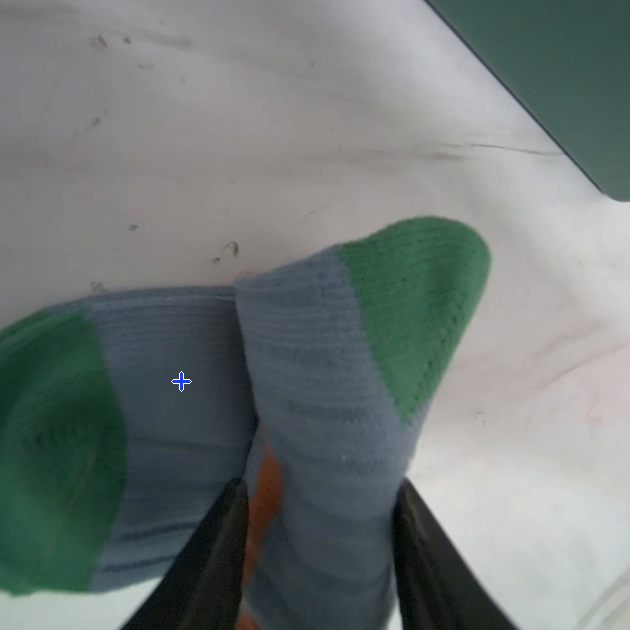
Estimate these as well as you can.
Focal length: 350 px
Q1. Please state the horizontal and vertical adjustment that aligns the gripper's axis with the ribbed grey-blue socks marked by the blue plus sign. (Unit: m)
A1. 0.040 m to the left and 0.018 m up

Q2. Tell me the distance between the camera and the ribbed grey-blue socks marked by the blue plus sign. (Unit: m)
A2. about 0.107 m

